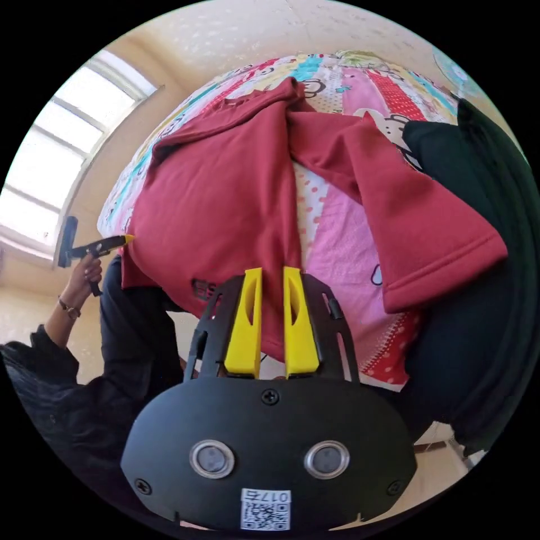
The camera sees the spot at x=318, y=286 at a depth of 10 cm.
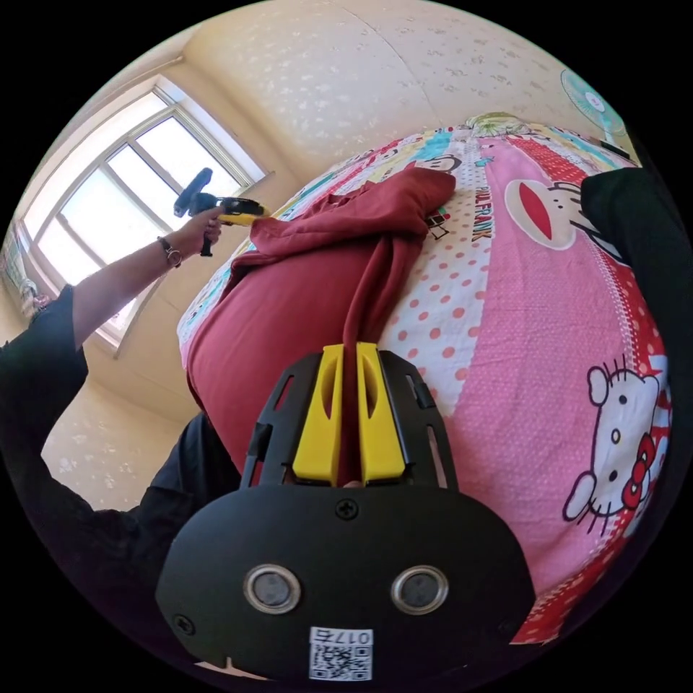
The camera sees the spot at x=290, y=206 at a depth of 78 cm.
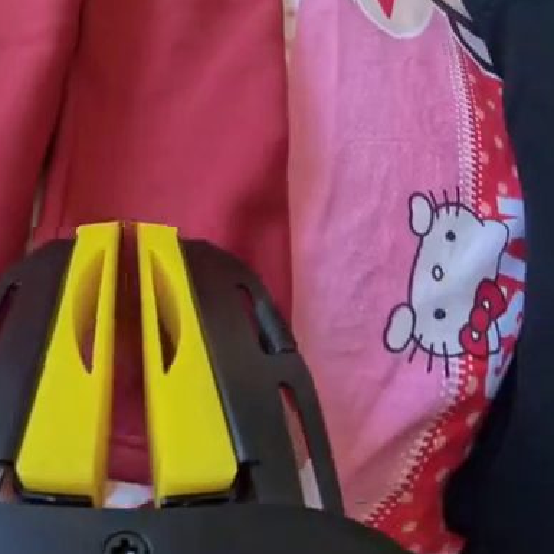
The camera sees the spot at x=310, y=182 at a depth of 18 cm.
